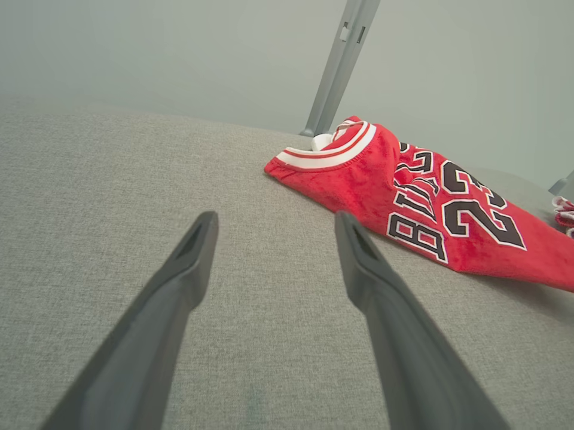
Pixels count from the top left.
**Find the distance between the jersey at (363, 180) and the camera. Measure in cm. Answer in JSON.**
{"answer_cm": 28.9}

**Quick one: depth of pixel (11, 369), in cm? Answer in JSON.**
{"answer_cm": 14.1}

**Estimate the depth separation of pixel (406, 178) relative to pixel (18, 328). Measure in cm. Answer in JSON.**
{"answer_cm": 14.8}

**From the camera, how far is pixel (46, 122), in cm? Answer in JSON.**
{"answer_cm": 29.4}

